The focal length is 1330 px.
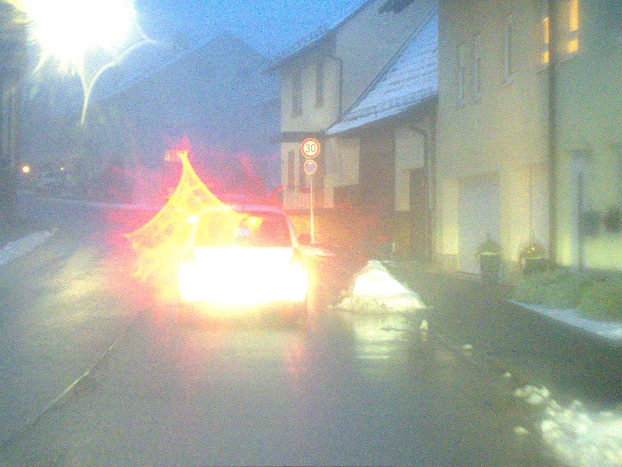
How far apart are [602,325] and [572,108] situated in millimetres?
6550

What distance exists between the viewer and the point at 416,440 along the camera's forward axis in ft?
28.1

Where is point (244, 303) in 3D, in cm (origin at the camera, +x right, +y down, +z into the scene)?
(-77, 81, 1548)

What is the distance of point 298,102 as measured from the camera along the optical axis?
47.2m

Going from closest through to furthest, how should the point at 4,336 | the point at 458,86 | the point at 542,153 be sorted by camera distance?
the point at 4,336 → the point at 542,153 → the point at 458,86

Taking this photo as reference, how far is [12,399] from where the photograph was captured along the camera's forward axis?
10.0 meters

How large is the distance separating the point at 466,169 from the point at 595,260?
865cm

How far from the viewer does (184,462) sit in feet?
25.1

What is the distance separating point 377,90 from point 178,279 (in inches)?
1010

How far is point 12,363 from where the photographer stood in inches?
477

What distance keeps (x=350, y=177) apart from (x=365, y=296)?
72.7ft

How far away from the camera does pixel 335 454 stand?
8.00 m

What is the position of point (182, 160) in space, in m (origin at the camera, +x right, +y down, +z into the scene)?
(-6.95, -3.93, 72.18)

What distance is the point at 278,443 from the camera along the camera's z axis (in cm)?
827

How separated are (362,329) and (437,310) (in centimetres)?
116

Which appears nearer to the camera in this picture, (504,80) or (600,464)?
(600,464)

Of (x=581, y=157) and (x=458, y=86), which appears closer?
(x=581, y=157)

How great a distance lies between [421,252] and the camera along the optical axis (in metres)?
33.4

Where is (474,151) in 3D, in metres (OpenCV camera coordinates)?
(3.37, -1.68, 27.56)

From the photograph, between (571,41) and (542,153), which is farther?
(542,153)

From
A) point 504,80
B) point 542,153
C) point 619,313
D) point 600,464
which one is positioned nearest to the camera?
point 600,464

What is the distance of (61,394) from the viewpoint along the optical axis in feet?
33.5

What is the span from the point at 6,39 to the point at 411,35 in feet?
57.2
